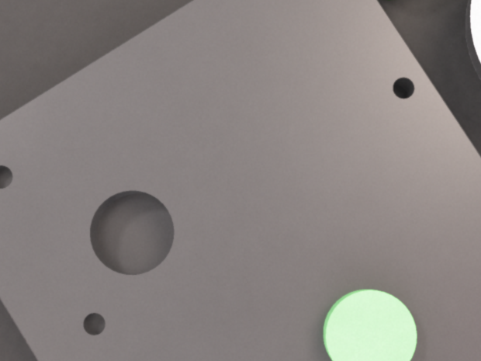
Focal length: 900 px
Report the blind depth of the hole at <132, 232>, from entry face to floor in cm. 2
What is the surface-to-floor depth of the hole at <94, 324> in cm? 1
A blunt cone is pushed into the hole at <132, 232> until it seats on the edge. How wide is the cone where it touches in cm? 3
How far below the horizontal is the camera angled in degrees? 85
